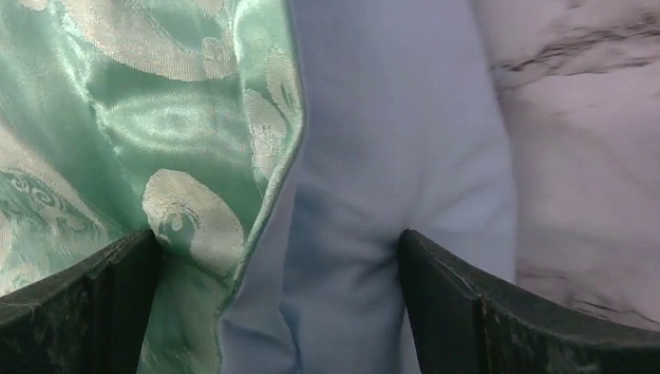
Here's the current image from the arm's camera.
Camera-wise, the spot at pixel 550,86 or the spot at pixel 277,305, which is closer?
spot at pixel 277,305
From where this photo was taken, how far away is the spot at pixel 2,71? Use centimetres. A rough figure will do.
13
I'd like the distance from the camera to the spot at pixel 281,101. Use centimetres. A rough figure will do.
10
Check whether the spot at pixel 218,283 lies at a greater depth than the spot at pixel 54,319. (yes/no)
Yes.
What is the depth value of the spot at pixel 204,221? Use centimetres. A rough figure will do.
12
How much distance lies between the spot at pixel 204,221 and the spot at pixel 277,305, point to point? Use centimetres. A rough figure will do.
3
